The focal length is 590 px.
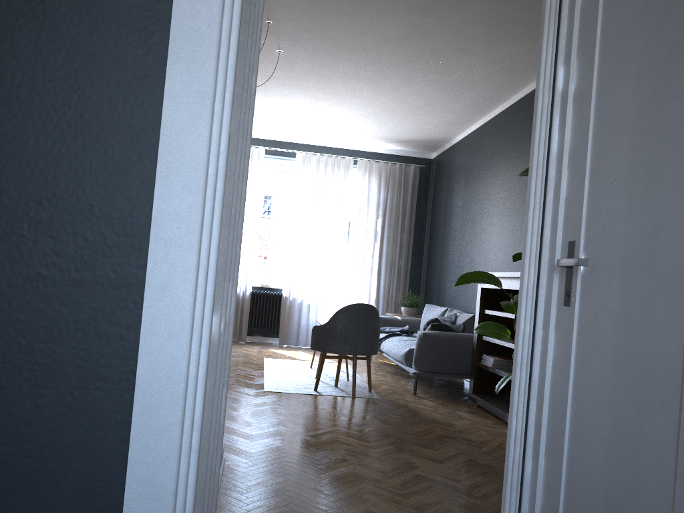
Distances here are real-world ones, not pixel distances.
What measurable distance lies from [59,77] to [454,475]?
2841 mm

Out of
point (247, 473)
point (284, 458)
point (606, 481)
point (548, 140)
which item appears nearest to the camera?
point (606, 481)

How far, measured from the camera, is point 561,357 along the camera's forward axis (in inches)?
74.6

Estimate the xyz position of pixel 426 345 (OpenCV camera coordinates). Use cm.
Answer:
(77, 72, 537)

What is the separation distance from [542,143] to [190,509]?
165 cm

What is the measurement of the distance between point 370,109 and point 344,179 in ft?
5.81

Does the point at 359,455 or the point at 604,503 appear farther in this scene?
the point at 359,455

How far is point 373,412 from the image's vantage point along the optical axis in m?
4.55

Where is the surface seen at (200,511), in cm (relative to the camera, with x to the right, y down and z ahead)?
(-44, 77, 185)

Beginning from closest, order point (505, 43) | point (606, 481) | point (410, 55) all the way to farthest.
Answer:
point (606, 481) → point (505, 43) → point (410, 55)

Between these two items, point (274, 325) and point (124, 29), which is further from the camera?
point (274, 325)

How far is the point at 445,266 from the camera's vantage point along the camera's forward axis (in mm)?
7787

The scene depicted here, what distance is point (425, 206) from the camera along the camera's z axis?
351 inches

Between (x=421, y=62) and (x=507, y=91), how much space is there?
43.1 inches

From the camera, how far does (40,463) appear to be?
94cm

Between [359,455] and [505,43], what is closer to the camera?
[359,455]

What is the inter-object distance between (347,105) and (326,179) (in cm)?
186

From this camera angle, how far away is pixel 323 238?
853 cm

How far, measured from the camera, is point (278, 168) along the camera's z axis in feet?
29.1

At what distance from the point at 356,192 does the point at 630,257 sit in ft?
23.3

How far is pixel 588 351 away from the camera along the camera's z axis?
5.77 feet

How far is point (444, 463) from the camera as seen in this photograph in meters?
3.36

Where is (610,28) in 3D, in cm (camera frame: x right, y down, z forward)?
(82, -72, 180)
